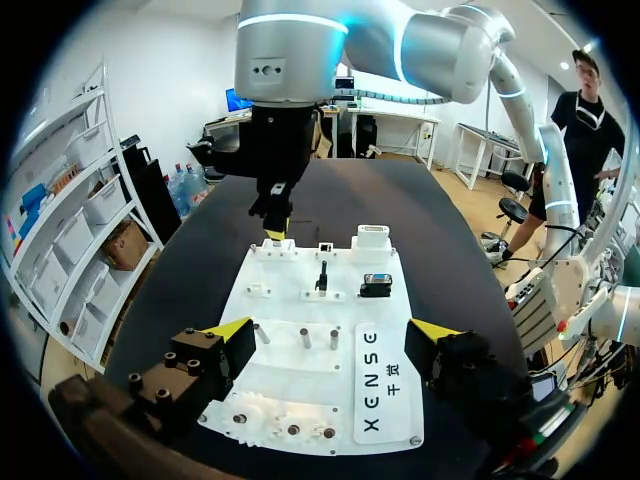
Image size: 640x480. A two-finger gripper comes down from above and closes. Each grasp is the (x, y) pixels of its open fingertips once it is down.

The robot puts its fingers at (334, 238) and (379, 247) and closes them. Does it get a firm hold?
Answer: No

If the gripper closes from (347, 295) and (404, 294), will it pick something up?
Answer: No

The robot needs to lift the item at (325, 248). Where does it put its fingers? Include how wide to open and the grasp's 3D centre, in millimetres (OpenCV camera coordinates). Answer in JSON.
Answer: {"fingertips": [[348, 242], [396, 244]], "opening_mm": 75, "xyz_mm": [66, -1, 318]}

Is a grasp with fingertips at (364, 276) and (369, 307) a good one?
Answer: Yes

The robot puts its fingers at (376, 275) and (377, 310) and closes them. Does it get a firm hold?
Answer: Yes

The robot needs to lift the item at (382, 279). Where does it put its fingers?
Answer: [[358, 277], [393, 306]]

